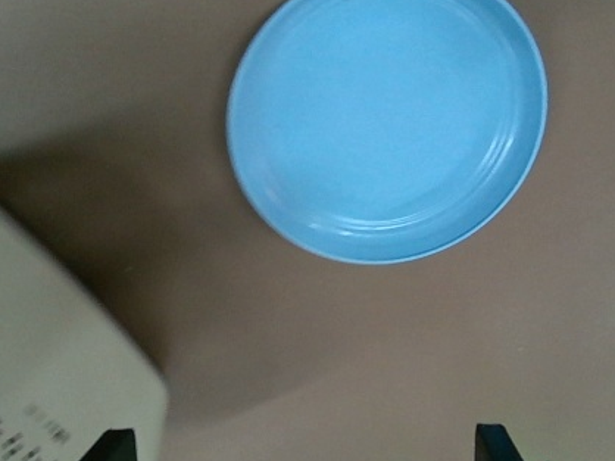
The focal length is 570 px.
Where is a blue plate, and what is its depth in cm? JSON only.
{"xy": [389, 105], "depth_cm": 36.3}
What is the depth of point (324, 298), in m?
0.447
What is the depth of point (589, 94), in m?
0.387
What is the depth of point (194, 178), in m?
0.381
